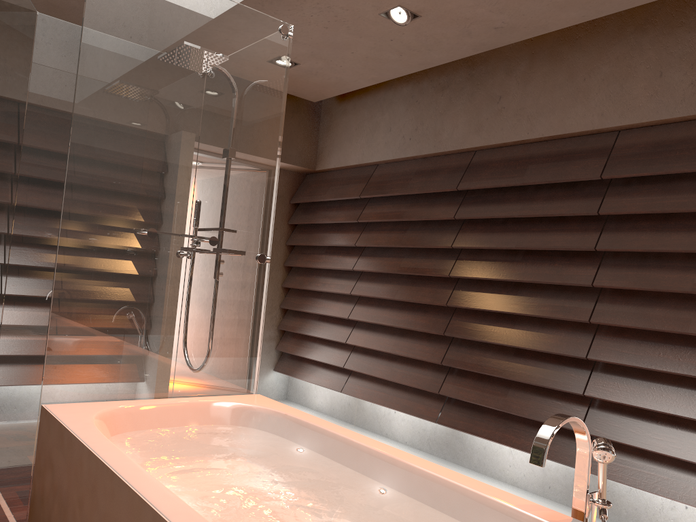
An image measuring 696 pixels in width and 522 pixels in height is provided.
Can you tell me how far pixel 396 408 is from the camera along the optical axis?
4.15 metres

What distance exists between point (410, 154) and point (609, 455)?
3222 mm

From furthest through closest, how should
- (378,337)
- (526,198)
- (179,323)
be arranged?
(378,337) > (526,198) > (179,323)

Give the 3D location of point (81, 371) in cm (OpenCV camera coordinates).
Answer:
(-99, 41, 225)

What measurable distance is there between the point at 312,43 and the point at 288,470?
2.72 metres

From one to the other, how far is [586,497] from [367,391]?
297 cm

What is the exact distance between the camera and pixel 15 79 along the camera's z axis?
2.69 metres

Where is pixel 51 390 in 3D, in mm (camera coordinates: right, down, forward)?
(-1075, 470, 2189)

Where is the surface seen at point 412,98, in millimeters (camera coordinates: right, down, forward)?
(478, -1194, 4438)

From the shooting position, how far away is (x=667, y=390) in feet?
9.35

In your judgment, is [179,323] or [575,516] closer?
[575,516]

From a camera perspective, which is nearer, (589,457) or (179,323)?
(589,457)

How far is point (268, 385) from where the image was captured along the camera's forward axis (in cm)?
537

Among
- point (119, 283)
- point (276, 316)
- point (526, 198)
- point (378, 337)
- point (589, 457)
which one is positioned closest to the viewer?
point (589, 457)

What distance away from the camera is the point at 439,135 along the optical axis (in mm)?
4195

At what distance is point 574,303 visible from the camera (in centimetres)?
325

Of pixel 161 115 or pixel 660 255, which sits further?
pixel 660 255

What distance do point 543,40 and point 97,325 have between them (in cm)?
295

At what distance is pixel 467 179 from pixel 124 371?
246 centimetres

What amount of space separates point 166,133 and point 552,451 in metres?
2.53

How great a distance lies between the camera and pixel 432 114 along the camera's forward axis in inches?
168

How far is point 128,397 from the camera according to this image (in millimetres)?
2365

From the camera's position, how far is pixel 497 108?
3826 millimetres
